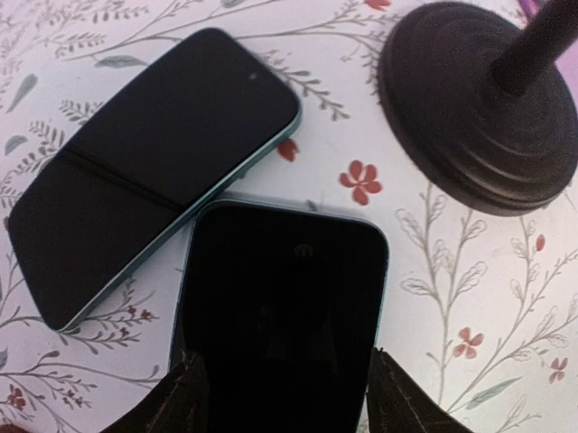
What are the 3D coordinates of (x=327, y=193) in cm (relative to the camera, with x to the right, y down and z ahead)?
(1.5, -0.7, 11.5)

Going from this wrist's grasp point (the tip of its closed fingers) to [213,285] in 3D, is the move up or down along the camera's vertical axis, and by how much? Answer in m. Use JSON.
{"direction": "up", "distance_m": 0.027}

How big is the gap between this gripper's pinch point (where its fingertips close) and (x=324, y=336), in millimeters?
16

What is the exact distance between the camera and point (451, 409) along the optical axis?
95 millimetres

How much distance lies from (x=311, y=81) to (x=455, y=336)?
0.12 metres

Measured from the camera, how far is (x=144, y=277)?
0.366 feet

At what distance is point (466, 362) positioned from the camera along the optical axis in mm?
99

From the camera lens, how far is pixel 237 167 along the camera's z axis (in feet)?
0.35

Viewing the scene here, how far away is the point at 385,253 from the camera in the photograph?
10.4 cm

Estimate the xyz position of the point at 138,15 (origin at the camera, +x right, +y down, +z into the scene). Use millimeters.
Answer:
(-86, -115, 141)

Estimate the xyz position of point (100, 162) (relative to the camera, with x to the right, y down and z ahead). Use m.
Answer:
(-0.077, -0.020, 0.111)

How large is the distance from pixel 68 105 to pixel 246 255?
0.13 metres

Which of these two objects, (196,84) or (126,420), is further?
(196,84)

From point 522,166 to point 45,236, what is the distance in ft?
0.67

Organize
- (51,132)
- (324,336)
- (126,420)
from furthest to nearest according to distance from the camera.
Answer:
1. (51,132)
2. (324,336)
3. (126,420)

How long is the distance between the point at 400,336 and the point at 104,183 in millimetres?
130

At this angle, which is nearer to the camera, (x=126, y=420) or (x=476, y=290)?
(x=126, y=420)

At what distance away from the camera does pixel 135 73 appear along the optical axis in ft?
0.43

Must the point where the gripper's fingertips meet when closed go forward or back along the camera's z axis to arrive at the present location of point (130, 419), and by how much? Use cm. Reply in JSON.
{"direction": "back", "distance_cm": 4.0}

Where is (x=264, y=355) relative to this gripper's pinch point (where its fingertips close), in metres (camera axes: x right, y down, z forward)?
(-0.008, -0.003, 0.002)

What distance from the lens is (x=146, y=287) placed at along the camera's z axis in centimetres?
11.1

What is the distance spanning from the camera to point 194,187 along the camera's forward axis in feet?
0.35

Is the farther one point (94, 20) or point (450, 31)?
point (94, 20)

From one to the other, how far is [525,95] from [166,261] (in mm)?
167

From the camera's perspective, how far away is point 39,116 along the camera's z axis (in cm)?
13.1

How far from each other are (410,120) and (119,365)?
6.00 inches

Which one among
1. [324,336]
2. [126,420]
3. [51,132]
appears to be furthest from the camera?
[51,132]
